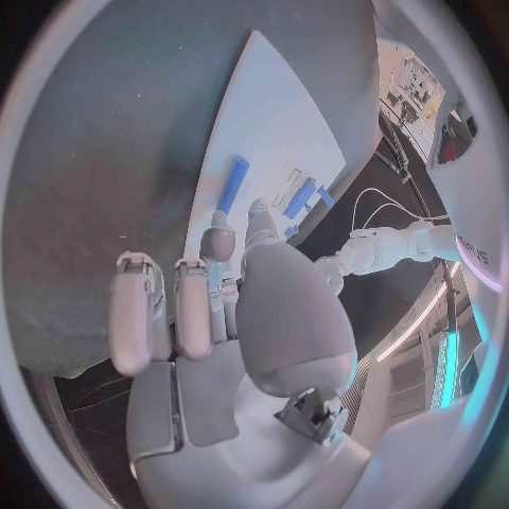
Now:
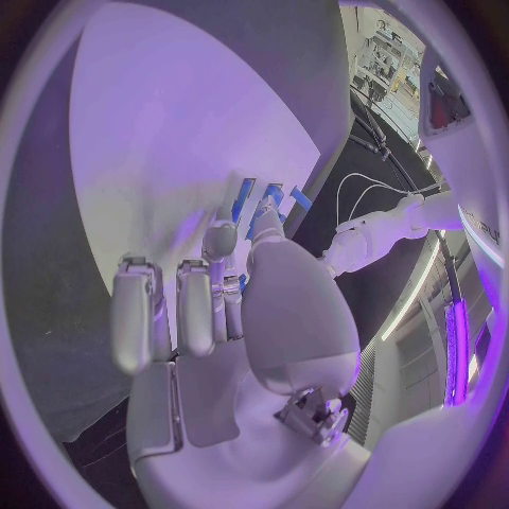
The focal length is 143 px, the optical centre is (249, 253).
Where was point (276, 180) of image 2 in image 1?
[312, 176]
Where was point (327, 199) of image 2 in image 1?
[346, 205]
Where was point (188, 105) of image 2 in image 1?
[282, 115]
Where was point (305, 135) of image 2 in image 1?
[337, 146]
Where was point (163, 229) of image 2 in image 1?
[244, 184]
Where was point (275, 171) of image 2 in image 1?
[312, 168]
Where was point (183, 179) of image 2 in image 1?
[266, 156]
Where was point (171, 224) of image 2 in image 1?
[249, 182]
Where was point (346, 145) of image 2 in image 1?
[370, 160]
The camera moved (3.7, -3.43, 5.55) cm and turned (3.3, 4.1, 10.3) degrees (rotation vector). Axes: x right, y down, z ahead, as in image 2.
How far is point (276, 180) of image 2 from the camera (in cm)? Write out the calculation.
Match in image 1: (312, 176)
Lens distortion: too large to triangulate
Depth ≈ 19.3 cm
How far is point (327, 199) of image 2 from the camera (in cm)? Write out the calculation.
Match in image 1: (346, 205)
Lens distortion: too large to triangulate
Depth ≈ 63.3 cm
